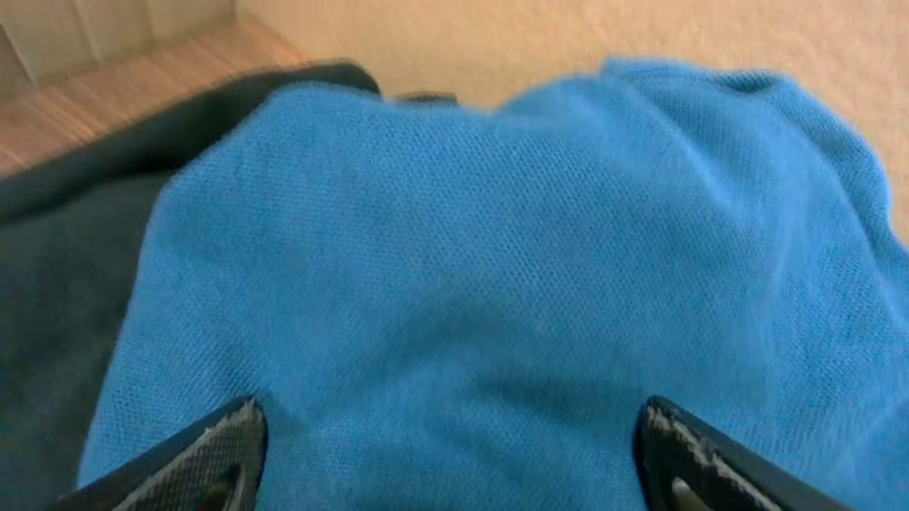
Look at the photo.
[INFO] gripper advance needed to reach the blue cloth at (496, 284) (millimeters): 7
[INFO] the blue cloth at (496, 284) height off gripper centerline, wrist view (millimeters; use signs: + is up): 28
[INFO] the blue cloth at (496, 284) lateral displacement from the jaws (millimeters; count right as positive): 9
